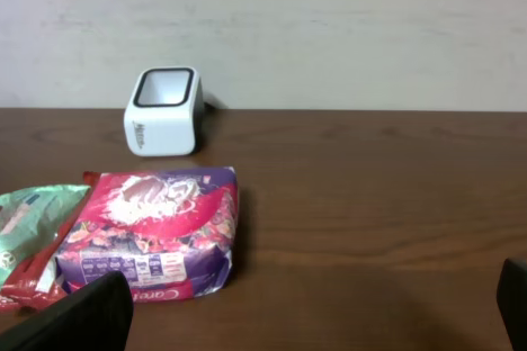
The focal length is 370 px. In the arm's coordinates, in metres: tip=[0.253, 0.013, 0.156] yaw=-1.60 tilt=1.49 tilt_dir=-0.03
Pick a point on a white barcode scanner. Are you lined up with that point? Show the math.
White barcode scanner: at (166, 107)
Spot straight below the gripper: below the image
Offset right in the image ≈ -0.181 m
Offset up in the image ≈ 0.375 m
Image right, in the arm's axes = (cos(yaw), sin(yaw)) = (cos(-1.60), sin(-1.60)) = (-0.029, -1.000)
Image up, in the arm's axes = (-sin(yaw), cos(yaw)) = (1.000, -0.029)
Move = offset right * image right + offset up * image up = -0.181 * (-0.029, -1.000) + 0.375 * (1.000, -0.029) = (0.380, 0.170) m
Goal = tip + move = (0.253, 0.013) + (0.380, 0.170) = (0.633, 0.183) m
Distance to move = sqrt(0.380^2 + 0.170^2) = 0.416 m
Lined up (within 0.02 m)? 0.416 >= 0.02, so no
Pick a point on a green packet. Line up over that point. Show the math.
Green packet: at (37, 207)
Spot straight below the gripper: below the image
Offset right in the image ≈ -0.247 m
Offset up in the image ≈ 0.202 m
Image right, in the arm's axes = (cos(yaw), sin(yaw)) = (cos(-1.60), sin(-1.60)) = (-0.029, -1.000)
Image up, in the arm's axes = (-sin(yaw), cos(yaw)) = (1.000, -0.029)
Move = offset right * image right + offset up * image up = -0.247 * (-0.029, -1.000) + 0.202 * (1.000, -0.029) = (0.209, 0.241) m
Goal = tip + move = (0.253, 0.013) + (0.209, 0.241) = (0.462, 0.254) m
Distance to move = sqrt(0.209^2 + 0.241^2) = 0.319 m
Lined up before moving (within 0.02 m)? 0.319 >= 0.02, so no
